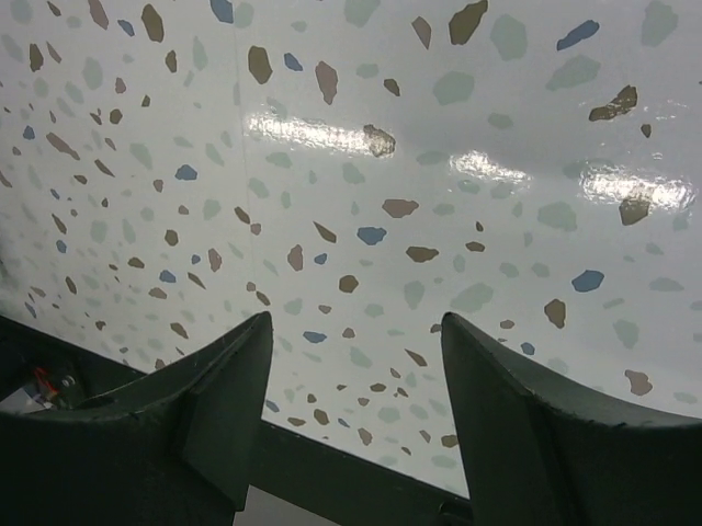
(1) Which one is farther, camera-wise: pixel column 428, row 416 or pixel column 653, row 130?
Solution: Pixel column 428, row 416.
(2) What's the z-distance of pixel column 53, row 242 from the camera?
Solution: About 38.9 centimeters.
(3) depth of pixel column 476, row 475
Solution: About 10.5 centimeters.
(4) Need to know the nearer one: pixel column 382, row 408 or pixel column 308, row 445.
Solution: Pixel column 382, row 408.
